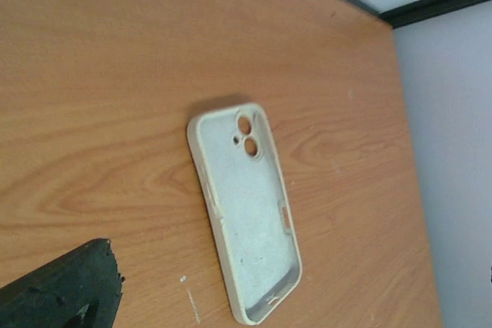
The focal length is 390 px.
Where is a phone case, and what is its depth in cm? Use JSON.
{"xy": [232, 147], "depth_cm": 29.2}
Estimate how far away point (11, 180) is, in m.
0.175
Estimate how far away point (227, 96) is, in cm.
30.3
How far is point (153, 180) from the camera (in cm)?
23.6
